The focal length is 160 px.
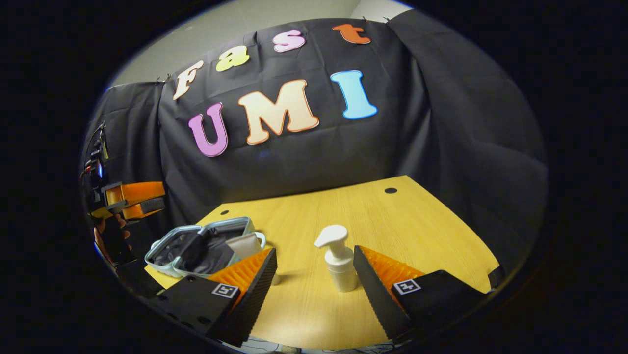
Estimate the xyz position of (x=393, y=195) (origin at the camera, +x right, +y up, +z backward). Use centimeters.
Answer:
(32.5, -6.6, -57.9)

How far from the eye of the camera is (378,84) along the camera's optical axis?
1.969 ft

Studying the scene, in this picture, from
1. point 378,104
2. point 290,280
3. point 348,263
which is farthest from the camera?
point 378,104

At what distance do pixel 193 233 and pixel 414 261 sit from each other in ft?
2.489

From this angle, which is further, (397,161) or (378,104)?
(397,161)

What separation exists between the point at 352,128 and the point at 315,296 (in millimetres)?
727

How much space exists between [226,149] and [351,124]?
0.661m

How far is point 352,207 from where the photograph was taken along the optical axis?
581 mm

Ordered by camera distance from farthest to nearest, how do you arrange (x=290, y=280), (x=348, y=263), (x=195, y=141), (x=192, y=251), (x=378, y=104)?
(x=195, y=141) > (x=378, y=104) > (x=192, y=251) > (x=290, y=280) > (x=348, y=263)

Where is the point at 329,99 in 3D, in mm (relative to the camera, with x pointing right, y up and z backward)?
(75, 441, -648)

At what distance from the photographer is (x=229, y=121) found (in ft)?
2.267

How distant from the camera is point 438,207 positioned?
0.405 meters

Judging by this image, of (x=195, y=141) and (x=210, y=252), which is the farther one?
(x=195, y=141)

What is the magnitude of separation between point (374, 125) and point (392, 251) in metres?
0.620

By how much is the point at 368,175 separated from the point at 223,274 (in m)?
0.764

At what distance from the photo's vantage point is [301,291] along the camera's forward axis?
269 mm

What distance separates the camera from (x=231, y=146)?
734mm

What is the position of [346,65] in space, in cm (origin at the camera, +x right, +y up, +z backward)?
(16.6, 68.2, -58.4)

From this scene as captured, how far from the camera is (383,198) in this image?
583 mm

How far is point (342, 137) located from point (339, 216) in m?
0.406

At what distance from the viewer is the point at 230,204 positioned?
0.881 meters

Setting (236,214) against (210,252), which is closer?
(210,252)

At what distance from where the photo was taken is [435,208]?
16.06 inches
